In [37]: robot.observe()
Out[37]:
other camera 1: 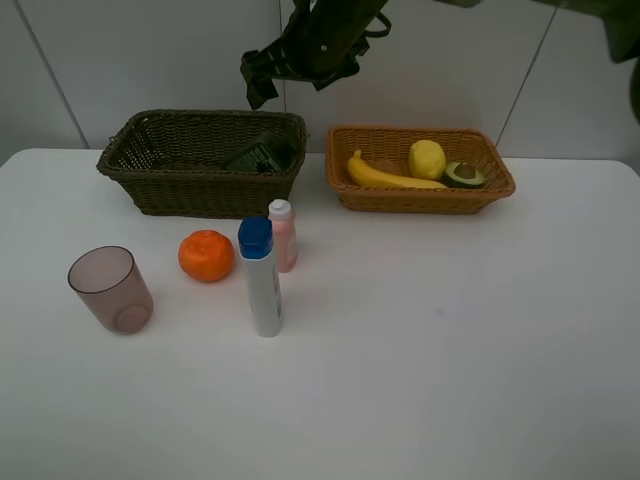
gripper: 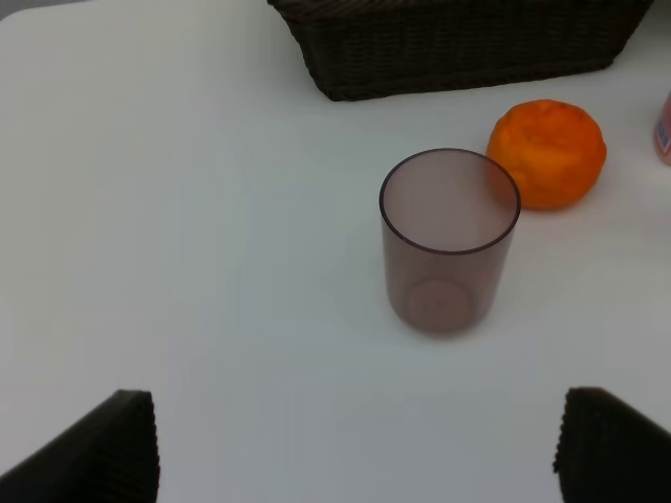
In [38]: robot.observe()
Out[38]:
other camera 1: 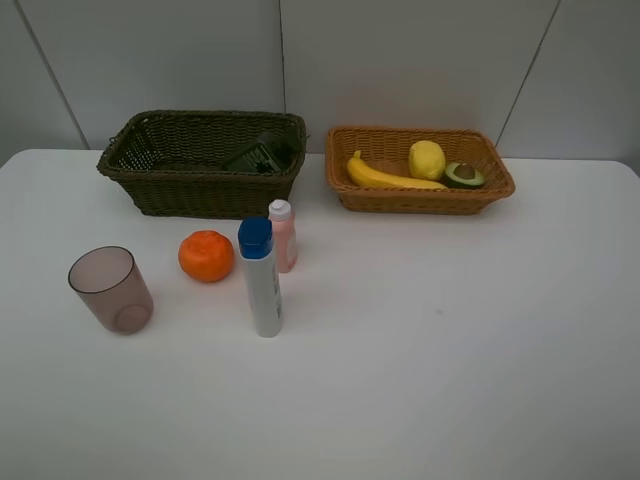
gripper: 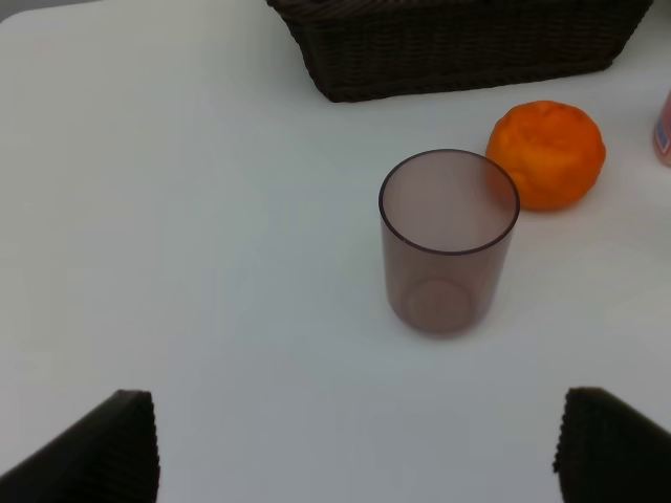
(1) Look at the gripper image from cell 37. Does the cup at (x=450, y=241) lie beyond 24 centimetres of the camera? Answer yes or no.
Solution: Yes.
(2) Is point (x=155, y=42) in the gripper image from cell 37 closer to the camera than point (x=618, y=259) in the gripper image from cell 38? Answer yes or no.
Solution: No.
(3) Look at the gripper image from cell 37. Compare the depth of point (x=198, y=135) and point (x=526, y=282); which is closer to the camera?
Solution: Point (x=526, y=282).
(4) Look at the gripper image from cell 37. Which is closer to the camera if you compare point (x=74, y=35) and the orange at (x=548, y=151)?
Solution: The orange at (x=548, y=151).
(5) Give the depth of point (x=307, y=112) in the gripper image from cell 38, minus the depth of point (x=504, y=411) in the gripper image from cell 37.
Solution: 14.8 centimetres.
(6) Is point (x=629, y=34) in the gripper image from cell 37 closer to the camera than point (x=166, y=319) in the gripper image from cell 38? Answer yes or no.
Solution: No.
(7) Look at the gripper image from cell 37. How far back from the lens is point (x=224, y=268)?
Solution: 43.4 centimetres.
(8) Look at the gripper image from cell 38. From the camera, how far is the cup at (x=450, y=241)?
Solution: 39.3 centimetres.
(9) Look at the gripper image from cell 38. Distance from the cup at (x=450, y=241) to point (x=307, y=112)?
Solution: 18.5 centimetres.
